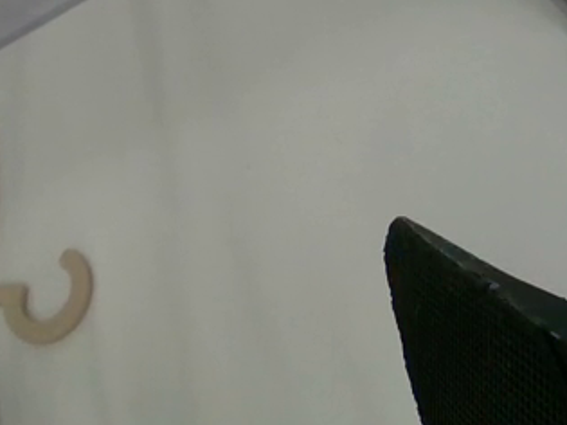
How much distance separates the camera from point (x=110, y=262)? I'd estimate 55.4 cm.
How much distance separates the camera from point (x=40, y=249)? I'd estimate 58.4 cm.
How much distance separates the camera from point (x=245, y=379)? I'd estimate 48.0 cm.
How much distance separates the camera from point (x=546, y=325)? I'd estimate 9.8 cm.
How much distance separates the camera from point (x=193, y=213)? I'd estimate 54.6 cm.
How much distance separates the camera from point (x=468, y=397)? I'd estimate 11.5 cm.
